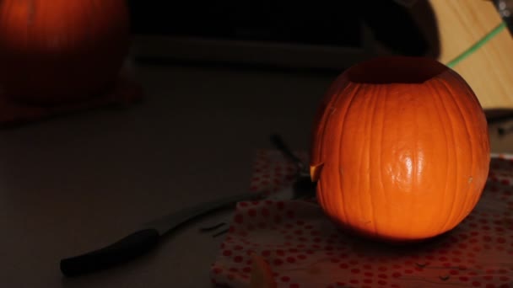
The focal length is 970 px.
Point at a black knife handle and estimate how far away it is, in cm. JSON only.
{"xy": [111, 253], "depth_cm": 106.3}
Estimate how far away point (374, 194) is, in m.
1.04
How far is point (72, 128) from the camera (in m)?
1.47
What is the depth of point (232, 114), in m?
1.53
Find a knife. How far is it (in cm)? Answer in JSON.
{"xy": [166, 226], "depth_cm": 114.5}
